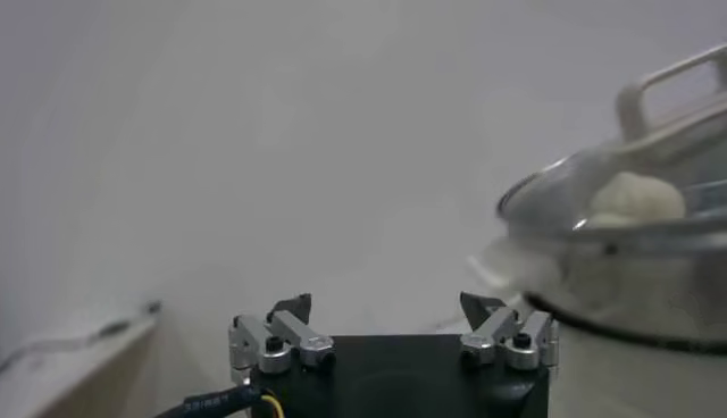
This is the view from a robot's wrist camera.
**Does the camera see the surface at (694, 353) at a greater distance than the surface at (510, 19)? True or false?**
false

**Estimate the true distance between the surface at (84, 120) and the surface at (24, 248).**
22.4 cm

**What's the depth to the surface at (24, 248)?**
58.5 cm

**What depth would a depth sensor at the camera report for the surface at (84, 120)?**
56.7 cm

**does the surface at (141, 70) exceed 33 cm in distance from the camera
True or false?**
true

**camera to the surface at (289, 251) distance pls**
61.2 cm

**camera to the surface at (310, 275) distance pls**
61.7 cm

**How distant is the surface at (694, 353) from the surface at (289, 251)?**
51.2 cm

